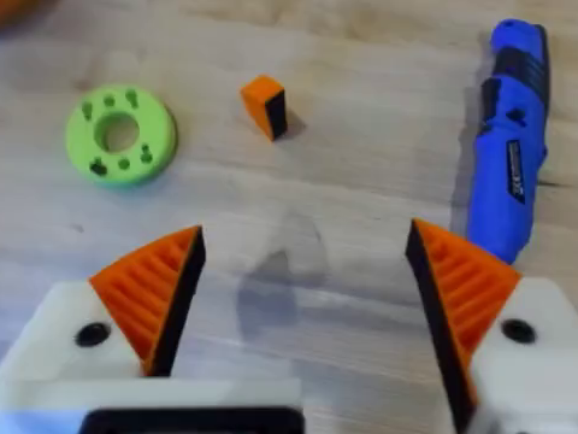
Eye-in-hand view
Give me the range from the camera to point 400,228. Measure in inches. Roughly 14.7 inches
From this vantage point, how far off is point 326,103 in inches? Roughly 15.4 inches
Distance, point 326,103 to point 464,139 in inches? Roughly 4.9 inches
How far from the camera would you say point 142,132 is in inches? Roughly 14.6 inches
Give the depth of point 246,109 relative to the camera. Measure in inches. Roughly 14.1 inches
Determine whether point 464,139 is positioned at a distance of less than 36 inches from the camera. Yes
Is point 187,142 more distant from the camera than 8 inches? Yes
